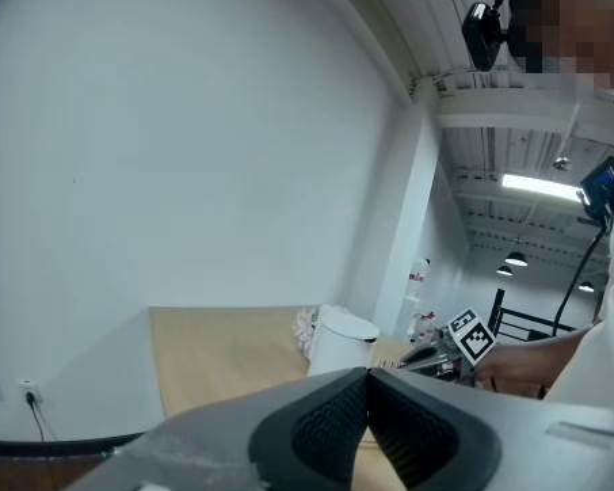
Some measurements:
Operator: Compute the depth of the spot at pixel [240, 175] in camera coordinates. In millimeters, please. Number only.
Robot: 847
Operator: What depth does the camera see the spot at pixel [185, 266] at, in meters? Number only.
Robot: 0.773
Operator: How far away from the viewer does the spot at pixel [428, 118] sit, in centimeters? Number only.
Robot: 139.3
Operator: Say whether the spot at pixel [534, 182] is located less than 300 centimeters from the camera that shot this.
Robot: yes
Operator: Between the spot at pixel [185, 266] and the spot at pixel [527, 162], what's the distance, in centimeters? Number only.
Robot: 349.4
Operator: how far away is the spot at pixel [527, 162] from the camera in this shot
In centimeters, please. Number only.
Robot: 156.2
